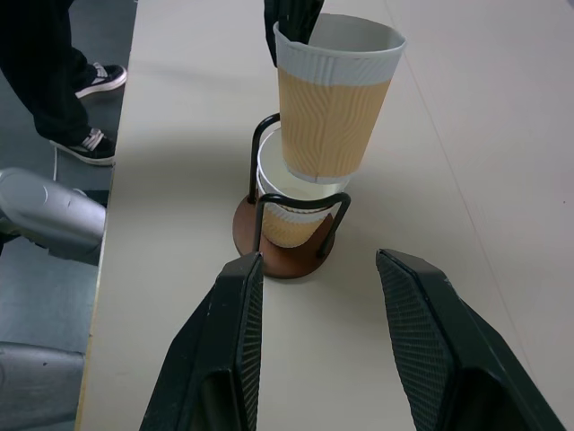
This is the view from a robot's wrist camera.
1. If you measured straight from the paper cup at (289, 224) to the spot at (41, 215) with a ruler, what would you get, in millimeters?
Approx. 338 mm.
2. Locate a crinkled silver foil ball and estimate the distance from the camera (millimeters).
This photo doesn't show any crinkled silver foil ball.
